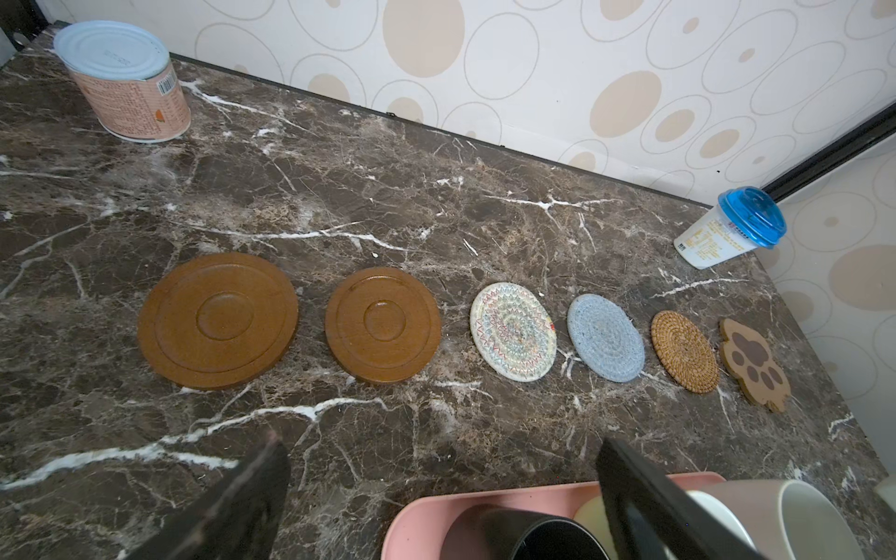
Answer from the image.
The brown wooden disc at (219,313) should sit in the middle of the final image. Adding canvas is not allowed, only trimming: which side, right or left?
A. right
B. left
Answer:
A.
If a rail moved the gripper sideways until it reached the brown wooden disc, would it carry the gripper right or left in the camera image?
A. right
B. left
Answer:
B.
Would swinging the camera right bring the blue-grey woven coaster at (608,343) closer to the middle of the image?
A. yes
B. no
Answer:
A.
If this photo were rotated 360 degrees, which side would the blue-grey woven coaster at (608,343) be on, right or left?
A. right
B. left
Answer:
A.
